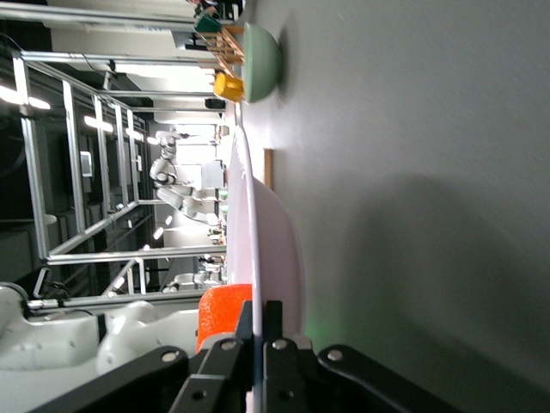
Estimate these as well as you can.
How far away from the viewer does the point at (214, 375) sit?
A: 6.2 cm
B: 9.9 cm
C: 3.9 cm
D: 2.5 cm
B: 9.9 cm
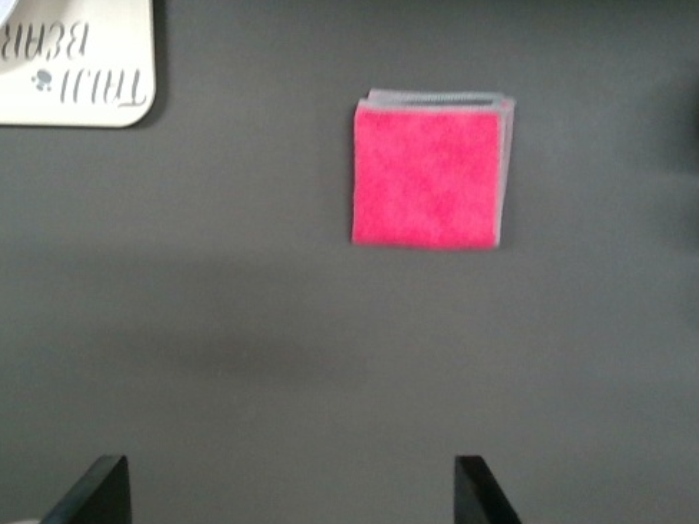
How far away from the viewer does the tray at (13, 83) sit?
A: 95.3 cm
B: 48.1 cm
B: 48.1 cm
